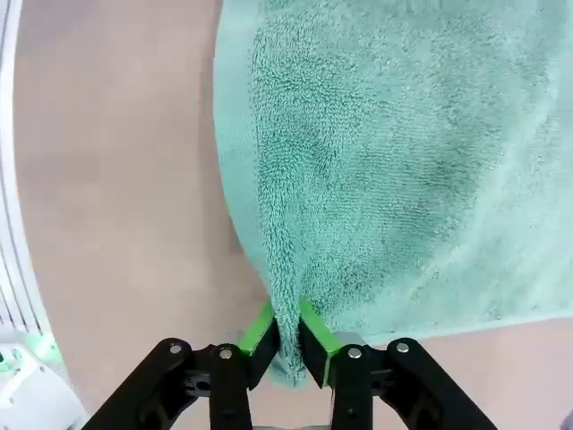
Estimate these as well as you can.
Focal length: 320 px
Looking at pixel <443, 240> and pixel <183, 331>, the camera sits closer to pixel <443, 240>.
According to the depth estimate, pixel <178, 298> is 172 mm from the camera.
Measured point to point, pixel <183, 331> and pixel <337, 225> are 112 mm apart.
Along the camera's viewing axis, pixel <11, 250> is 299 mm out.
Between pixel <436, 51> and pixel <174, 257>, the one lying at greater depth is pixel <174, 257>.
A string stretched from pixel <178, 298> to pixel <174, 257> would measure 26 mm.
